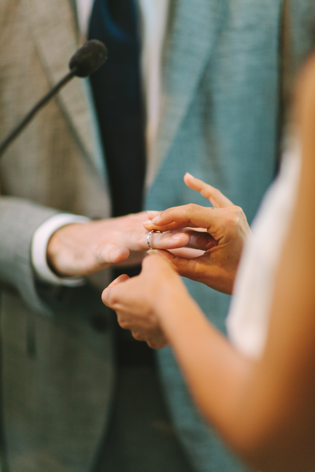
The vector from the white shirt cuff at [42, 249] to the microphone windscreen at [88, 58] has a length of 24.2 cm.
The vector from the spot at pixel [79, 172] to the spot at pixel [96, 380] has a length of 32.1 cm.
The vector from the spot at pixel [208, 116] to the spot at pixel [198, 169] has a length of 7.9 cm.
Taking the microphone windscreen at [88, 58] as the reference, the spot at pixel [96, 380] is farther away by 22.7 cm.
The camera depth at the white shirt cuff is 47.5 cm.
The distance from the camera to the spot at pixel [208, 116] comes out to 49.5 cm.
